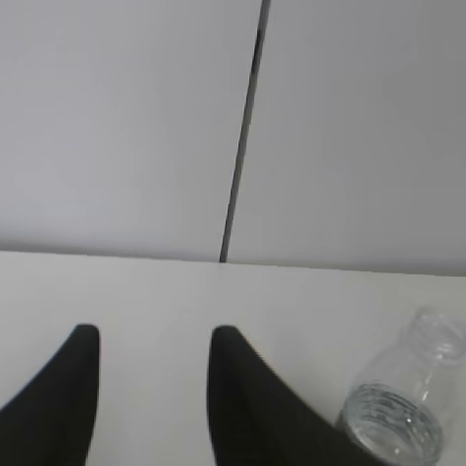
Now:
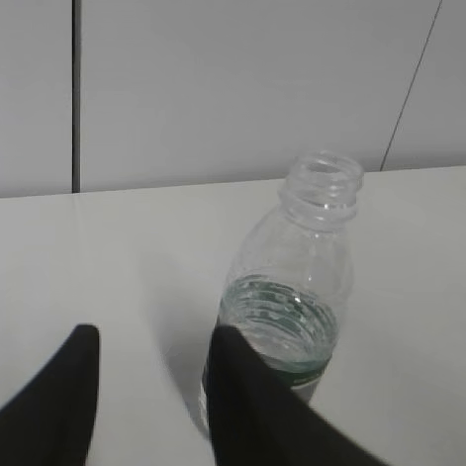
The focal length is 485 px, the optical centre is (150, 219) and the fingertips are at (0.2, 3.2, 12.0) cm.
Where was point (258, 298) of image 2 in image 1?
[377, 402]
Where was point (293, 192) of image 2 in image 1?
[414, 339]
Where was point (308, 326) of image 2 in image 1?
[419, 436]
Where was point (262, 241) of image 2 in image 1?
[386, 361]
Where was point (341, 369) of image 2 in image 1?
out of view
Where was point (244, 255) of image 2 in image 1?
[370, 368]
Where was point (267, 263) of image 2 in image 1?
[389, 378]
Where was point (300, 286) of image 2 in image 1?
[415, 401]
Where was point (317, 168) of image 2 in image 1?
[434, 328]
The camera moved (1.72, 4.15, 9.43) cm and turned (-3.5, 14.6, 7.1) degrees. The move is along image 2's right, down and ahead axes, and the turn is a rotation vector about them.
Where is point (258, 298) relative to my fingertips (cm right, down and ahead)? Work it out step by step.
Same point in image 1: (377, 402)
Lens distortion: small
With the camera's turn undone = (377, 402) rotated by (3.5, -14.6, -7.1) degrees = (254, 336)
Parallax in y = 336 - 298 = 38 px
Pixels from centre = 336 - 219 = 117 px
Depth = (focal length × move down - pixels from centre × move ahead) / parallax = (485 × 4.15 - 117 × 9.43) / 38 = (2012.75 - 1103.31) / 38 = 909.44 / 38 = 23.9 cm
Right of the camera = (x - centre x) × depth / focal length = (258 - 150) × 23.9 / 485 = 5.3 cm
Down from the camera = (y - centre y) × depth / focal length = (298 - 219) × 23.9 / 485 = 3.9 cm
From the fingertips = (right, down, depth) - fingertips = (5.3, 3.9, 23.9) - (0.2, 3.2, 12.0) = (5.1, 0.7, 11.9) cm
Would closing now pinch that exact spot? no
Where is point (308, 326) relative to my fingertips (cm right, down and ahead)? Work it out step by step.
Same point in image 1: (419, 436)
Lens distortion: small
With the camera's turn undone = (419, 436) rotated by (3.5, -14.6, -7.1) degrees = (290, 358)
Parallax in y = 358 - 326 = 32 px
Pixels from centre = 358 - 219 = 139 px
Depth = (focal length × move down - pixels from centre × move ahead) / parallax = (485 × 4.15 - 139 × 9.43) / 32 = (2012.75 - 1310.77) / 32 = 701.98 / 32 = 21.9 cm
Right of the camera = (x - centre x) × depth / focal length = (308 - 150) × 21.9 / 485 = 7.1 cm
Down from the camera = (y - centre y) × depth / focal length = (326 - 219) × 21.9 / 485 = 4.8 cm
From the fingertips = (right, down, depth) - fingertips = (7.1, 4.8, 21.9) - (0.2, 3.2, 12.0) = (6.9, 1.6, 9.9) cm
Would closing now pinch that exact spot? no
